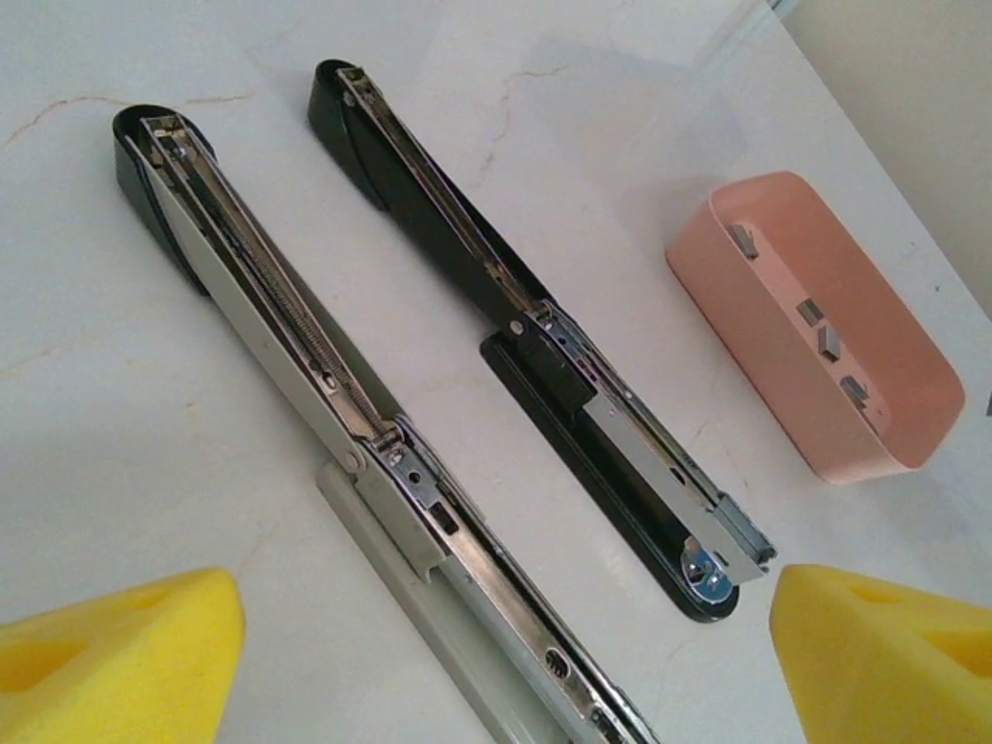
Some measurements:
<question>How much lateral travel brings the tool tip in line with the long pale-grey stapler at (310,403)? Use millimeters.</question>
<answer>Left 60 mm</answer>
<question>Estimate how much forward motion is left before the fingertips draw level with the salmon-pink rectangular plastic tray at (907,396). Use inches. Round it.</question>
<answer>11 in</answer>
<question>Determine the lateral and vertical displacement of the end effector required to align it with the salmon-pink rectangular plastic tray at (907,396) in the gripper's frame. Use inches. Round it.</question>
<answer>Right 10 in, down 4 in</answer>
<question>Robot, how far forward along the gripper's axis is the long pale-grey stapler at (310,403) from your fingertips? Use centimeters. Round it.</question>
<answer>10 cm</answer>
